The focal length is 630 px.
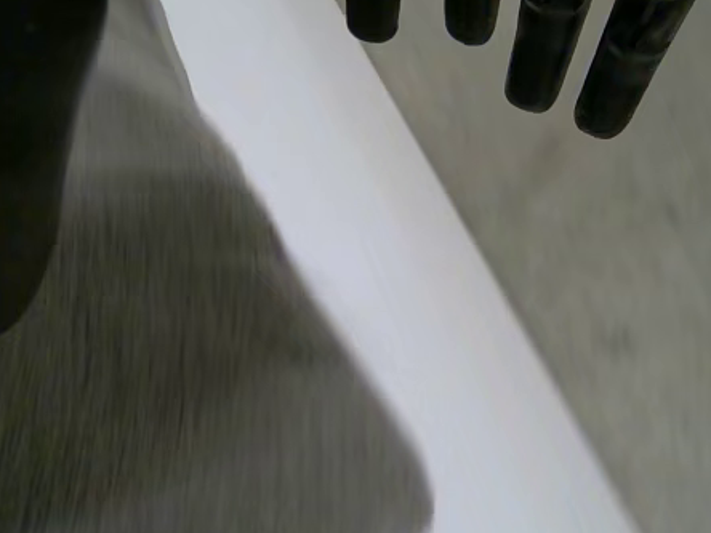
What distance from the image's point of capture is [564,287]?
601mm

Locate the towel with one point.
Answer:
(164,447)

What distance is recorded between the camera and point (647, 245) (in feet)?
1.849

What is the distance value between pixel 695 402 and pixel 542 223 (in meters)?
0.207

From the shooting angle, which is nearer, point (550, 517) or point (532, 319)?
point (550, 517)

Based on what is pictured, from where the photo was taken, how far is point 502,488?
0.414 metres

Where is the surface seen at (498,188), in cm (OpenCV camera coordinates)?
(14.3, -7.9, 63.4)

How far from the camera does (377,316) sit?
400mm

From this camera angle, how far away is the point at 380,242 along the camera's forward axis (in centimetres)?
45.9

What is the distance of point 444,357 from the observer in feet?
1.461

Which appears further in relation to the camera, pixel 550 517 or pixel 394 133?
pixel 394 133

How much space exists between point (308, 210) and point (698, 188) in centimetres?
35.9

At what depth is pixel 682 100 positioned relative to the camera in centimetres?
55.1

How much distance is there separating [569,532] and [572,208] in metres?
0.288

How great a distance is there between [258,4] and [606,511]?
514 millimetres

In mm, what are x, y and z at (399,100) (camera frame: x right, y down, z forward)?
(48, -181, 688)

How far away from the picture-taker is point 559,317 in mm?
602
